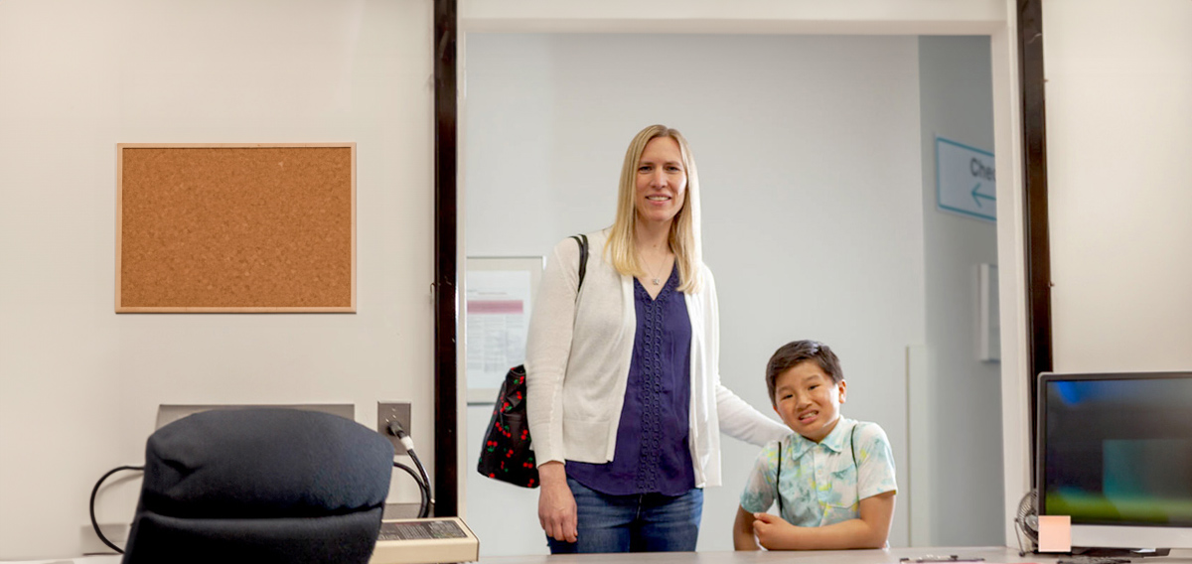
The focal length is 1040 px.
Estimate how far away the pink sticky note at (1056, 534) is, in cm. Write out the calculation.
Edges: (1054, 515), (1054, 552)
Physical size ≈ 7.9 cm
Apparent size = 552 − 515 = 37 px
Distance from the camera = focal length × physical size / apparent size = 1040 × 7.9 / 37 = 222.1 cm
